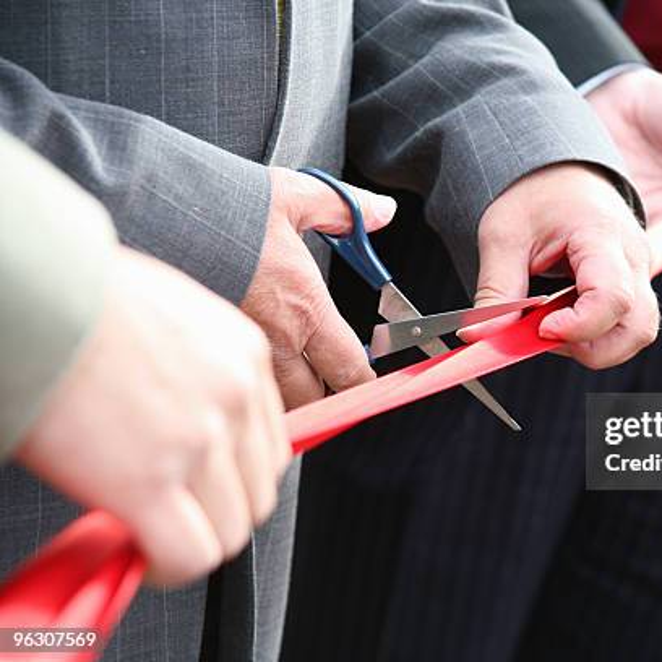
How far is the scissors seen at (401, 307) from where the picture was taken? Round it. Reply in plain English.

Approximately 111 centimetres.

Could you estimate how far the blue scissors handle seen at (352, 239) is from the camera? Round it. Reply in plain English.

107 centimetres from the camera.

Are the camera and the scissors blade seen at (438, 325) separated by more than 200 centimetres?

No.

Compute the norm of the vector from the spot at pixel (103, 52) to the blue scissors handle seen at (352, 239). Round it. Reply in plain English.

Close to 17 centimetres.

